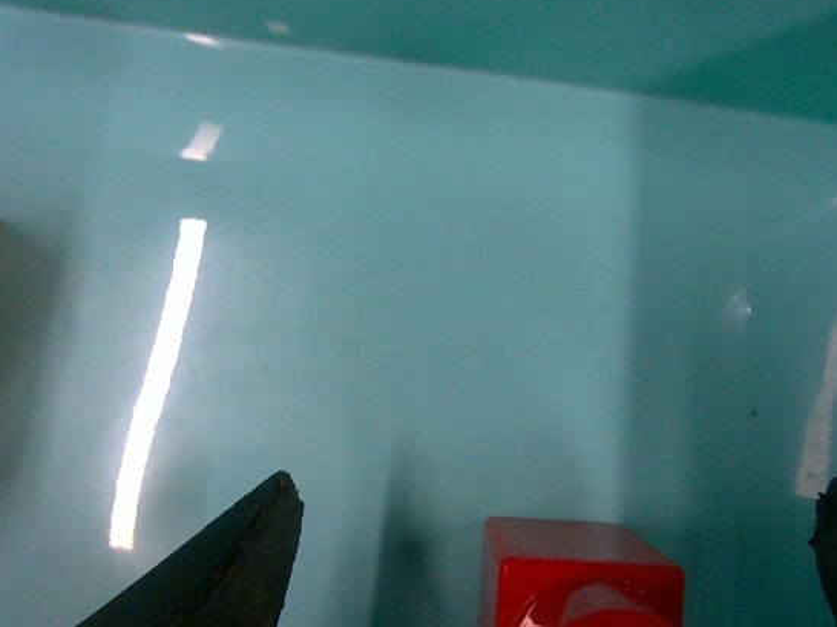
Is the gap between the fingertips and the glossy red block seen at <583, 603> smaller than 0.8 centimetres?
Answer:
No.
